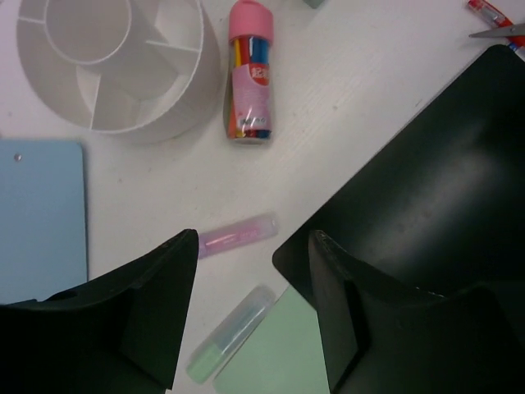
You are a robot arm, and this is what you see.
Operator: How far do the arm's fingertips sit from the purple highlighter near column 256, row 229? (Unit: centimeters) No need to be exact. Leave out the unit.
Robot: 18
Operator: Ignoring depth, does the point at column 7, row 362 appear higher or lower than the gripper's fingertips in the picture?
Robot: lower
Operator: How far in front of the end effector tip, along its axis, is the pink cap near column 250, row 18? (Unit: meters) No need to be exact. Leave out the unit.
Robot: 0.22
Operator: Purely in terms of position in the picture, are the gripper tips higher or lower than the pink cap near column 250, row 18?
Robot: lower
